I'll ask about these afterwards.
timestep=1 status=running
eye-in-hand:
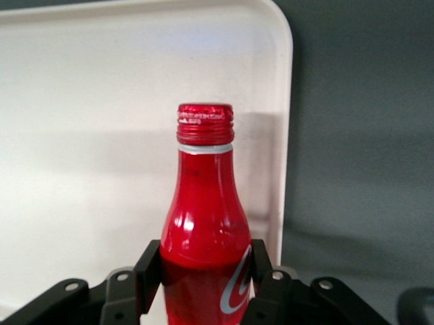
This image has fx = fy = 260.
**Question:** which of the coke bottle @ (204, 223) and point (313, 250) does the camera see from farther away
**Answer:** Point (313, 250), by depth.

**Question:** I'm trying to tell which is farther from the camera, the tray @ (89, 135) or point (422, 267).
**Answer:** Farther: the tray @ (89, 135)

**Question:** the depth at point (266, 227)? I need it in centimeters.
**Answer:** About 18.7 centimeters from the camera.

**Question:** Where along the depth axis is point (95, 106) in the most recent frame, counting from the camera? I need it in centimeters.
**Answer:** Roughly 20.0 centimeters.

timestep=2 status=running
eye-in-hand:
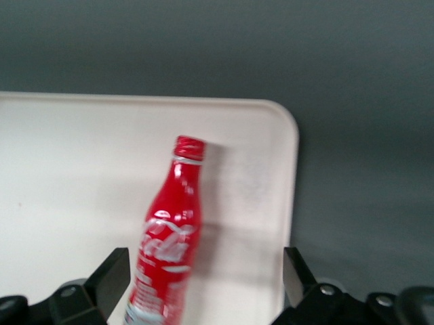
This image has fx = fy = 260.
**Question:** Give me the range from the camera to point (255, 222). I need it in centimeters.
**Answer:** 25.8 centimeters.

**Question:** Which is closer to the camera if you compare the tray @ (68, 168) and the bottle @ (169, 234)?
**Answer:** I'd say the bottle.

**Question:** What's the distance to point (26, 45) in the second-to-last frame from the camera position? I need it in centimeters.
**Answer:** Depth: 20.5 centimeters.

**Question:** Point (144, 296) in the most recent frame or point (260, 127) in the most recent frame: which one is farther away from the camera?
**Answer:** Point (260, 127) in the most recent frame is further away.

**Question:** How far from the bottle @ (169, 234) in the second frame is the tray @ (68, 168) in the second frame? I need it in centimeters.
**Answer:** ~16.3 centimeters

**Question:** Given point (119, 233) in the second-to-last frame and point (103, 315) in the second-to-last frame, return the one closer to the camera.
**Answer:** Point (103, 315) in the second-to-last frame.

